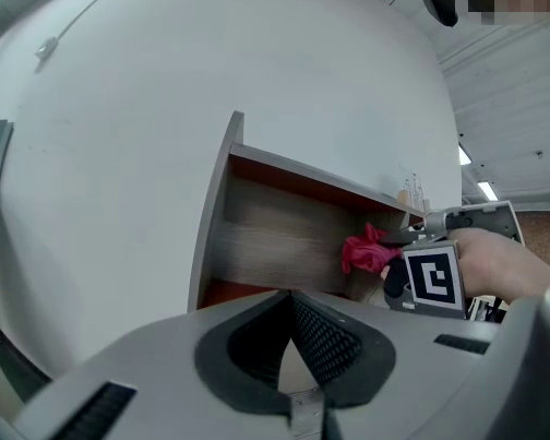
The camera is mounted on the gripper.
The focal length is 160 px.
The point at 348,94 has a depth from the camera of 36 cm.
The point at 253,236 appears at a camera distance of 33 cm.
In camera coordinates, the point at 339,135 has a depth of 36 cm.
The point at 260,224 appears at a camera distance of 33 cm.
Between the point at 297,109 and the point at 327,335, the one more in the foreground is the point at 327,335.
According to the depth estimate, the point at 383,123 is 38 cm from the camera.
